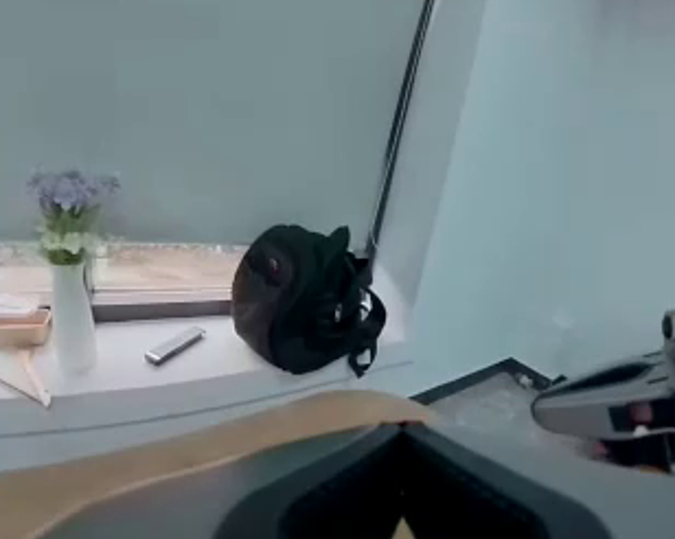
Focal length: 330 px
is the point at [356, 198] nearer to camera compared to the point at [198, 185]
Return a boolean.
Answer: False
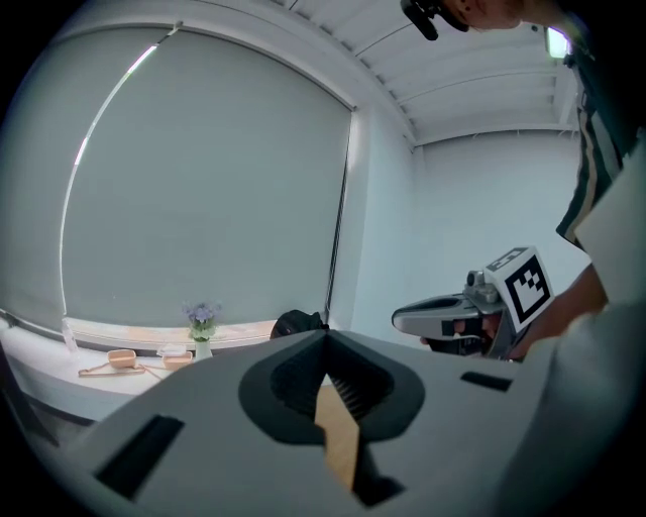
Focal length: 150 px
is the point at [334, 147] nearer to camera compared to the point at [261, 263]
Return a boolean.
Answer: False
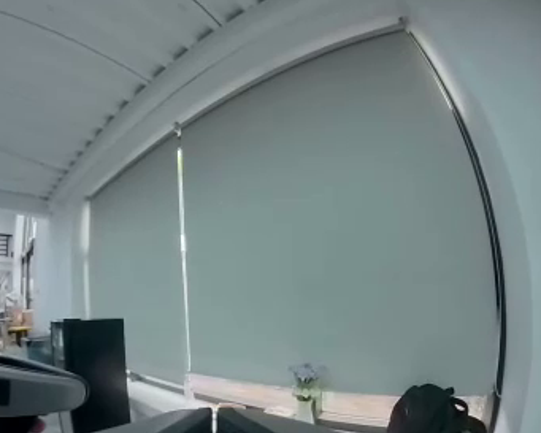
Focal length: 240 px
is the point at [313, 283] nearer to camera compared to the point at [146, 283]
Return a boolean.
Answer: True
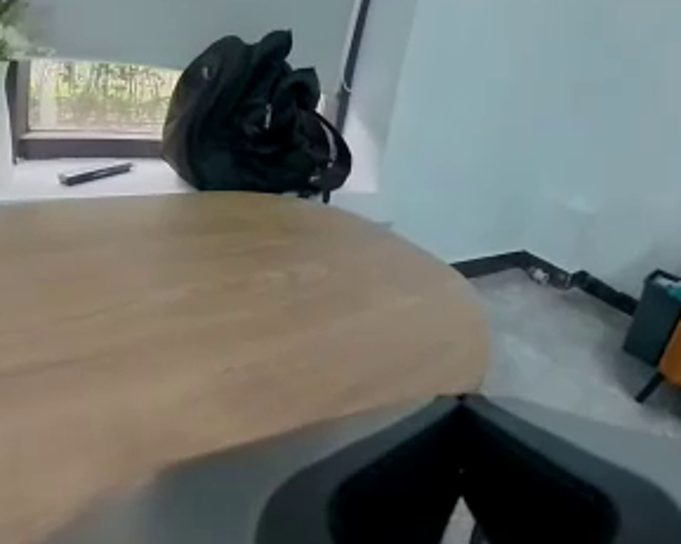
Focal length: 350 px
is the point at [432, 354] nearer to camera compared to the point at [265, 64]
Return a boolean.
Answer: True
